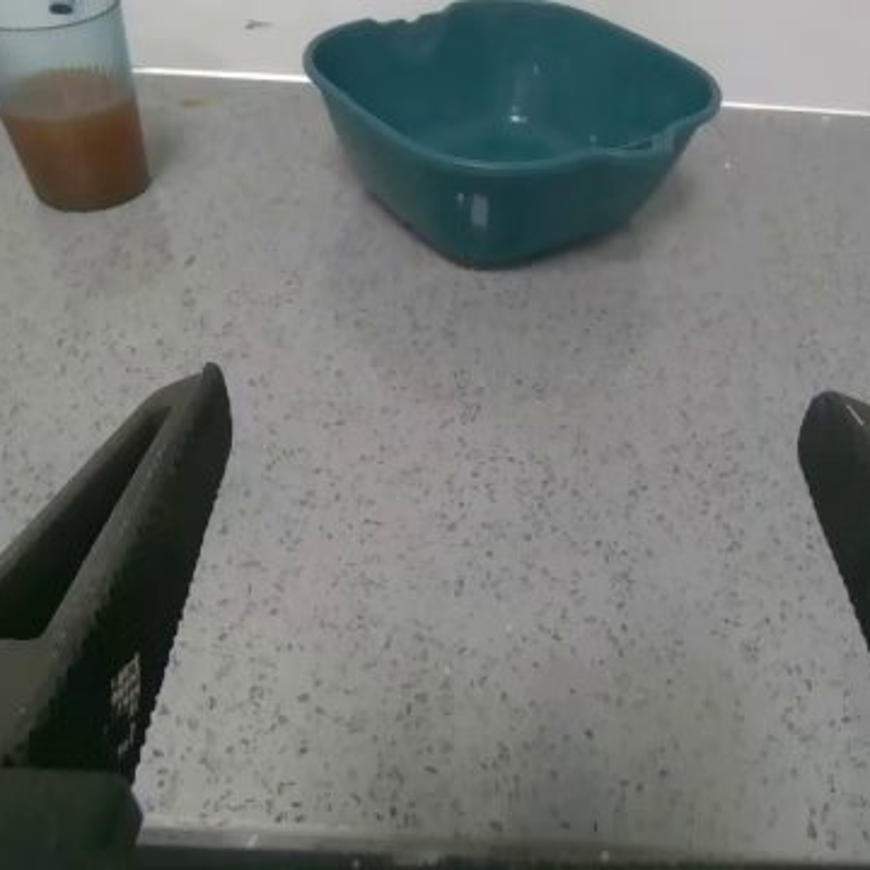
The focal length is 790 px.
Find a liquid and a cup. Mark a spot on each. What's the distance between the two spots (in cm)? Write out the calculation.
Liquid: pixel (71, 112), depth: about 43.2 cm
Cup: pixel (49, 44), depth: about 41.5 cm
Difference in the image plane: about 3.0 cm
Depth difference = 43.2 - 41.5 = 1.7 cm
Straight-line distance = sqrt(difference in the image plane^2 + depth difference^2) = sqrt(3.0^2 + 1.7^2) = 3.4 cm
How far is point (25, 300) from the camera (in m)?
0.418
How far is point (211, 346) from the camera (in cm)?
39.8
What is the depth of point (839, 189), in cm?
54.2
